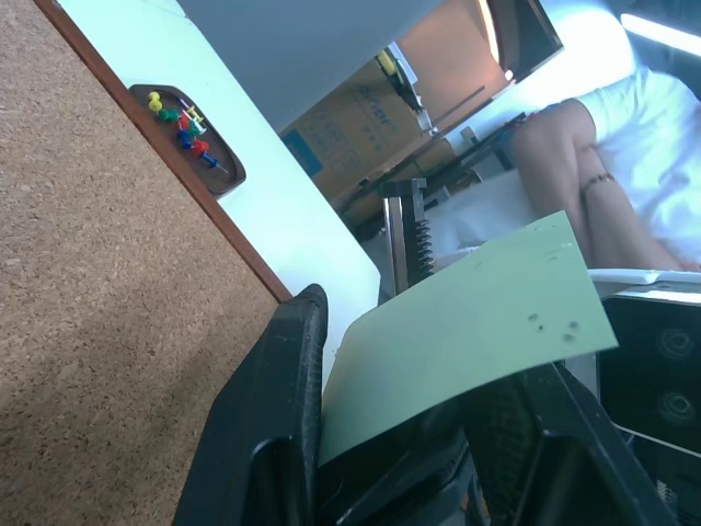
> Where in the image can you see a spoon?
Spoon not found
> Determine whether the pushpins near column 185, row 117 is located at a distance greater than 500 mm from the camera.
No
